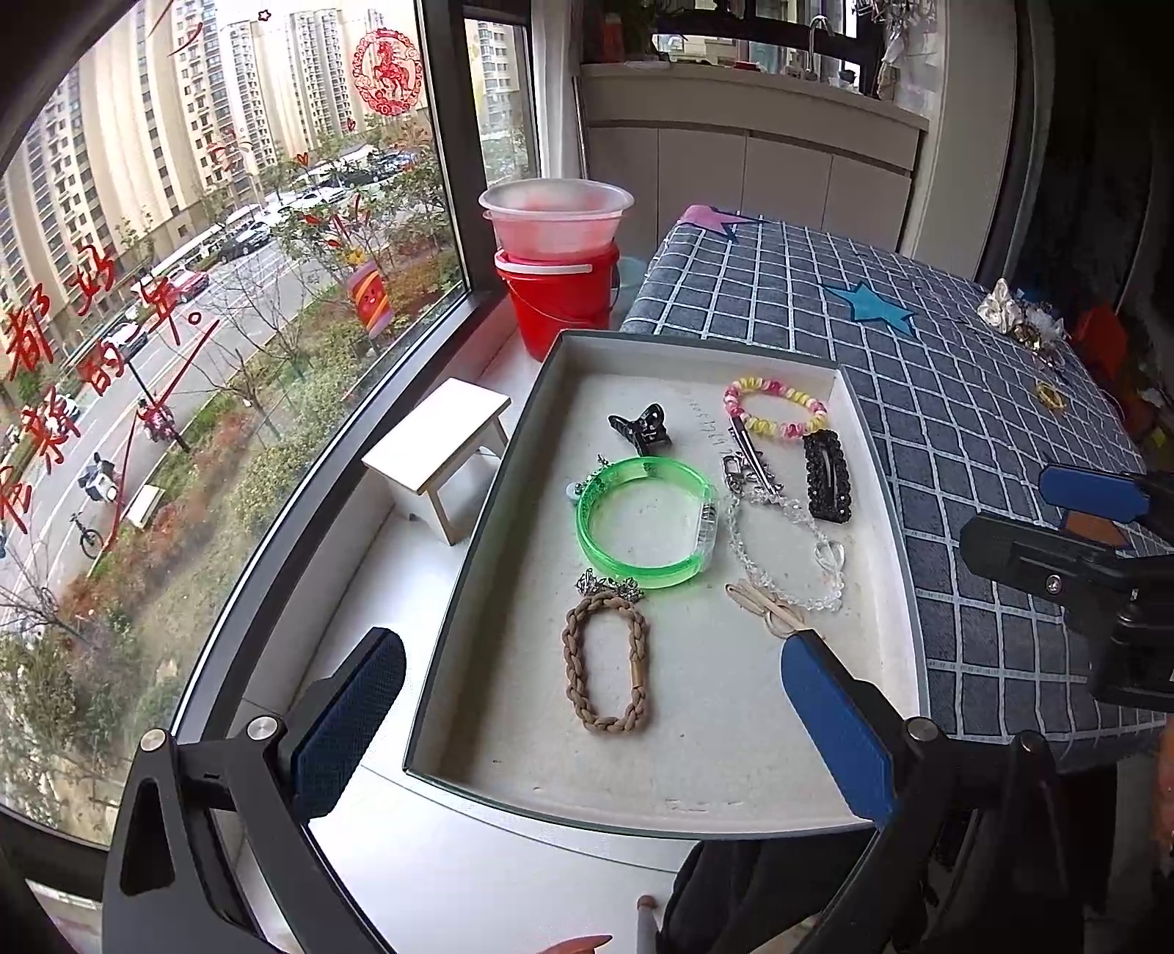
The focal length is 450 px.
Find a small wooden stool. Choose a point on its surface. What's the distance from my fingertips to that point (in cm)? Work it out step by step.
Where the fingertips would meet: pixel (591, 620), depth ≈ 13.1 cm
Small wooden stool: pixel (425, 448), depth ≈ 82.6 cm
Ahead = object depth - fingertip depth = 82.6 - 13.1 = 69.5 cm
Right of the fingertips ≈ -32.0 cm
Down from the fingertips ≈ -13.7 cm
Distance = √(ahead² + right² + down²) = √(69.5² + (-32.0)² + (-13.7)²) = 77.7 cm
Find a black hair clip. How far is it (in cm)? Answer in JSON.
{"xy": [829, 488], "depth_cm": 24.3}
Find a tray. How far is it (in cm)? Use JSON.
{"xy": [723, 759], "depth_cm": 16.6}
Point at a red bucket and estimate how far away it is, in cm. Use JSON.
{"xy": [556, 296], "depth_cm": 107.0}
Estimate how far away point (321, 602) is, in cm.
78.3
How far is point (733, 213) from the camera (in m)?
0.62
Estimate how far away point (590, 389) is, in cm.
31.7
